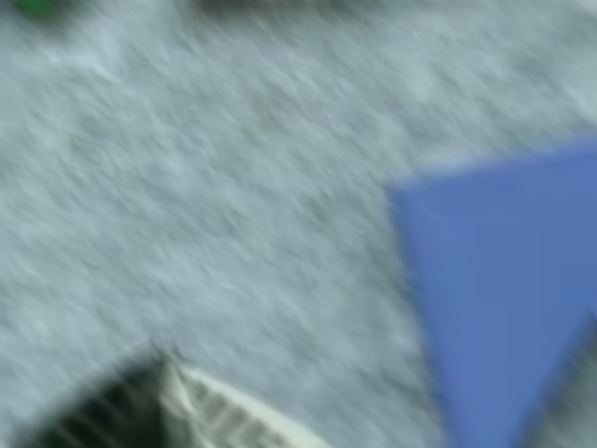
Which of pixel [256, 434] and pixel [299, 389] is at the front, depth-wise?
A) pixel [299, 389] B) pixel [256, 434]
B
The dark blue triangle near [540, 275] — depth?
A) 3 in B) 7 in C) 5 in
C
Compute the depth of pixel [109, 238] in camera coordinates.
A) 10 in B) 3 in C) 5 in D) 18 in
C
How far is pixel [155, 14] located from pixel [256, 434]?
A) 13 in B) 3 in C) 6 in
B
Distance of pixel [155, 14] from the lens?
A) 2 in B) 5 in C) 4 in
B
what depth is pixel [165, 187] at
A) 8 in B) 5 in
B
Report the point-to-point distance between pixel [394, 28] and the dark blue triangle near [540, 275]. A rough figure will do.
2 in
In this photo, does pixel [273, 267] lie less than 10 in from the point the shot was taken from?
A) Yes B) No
A
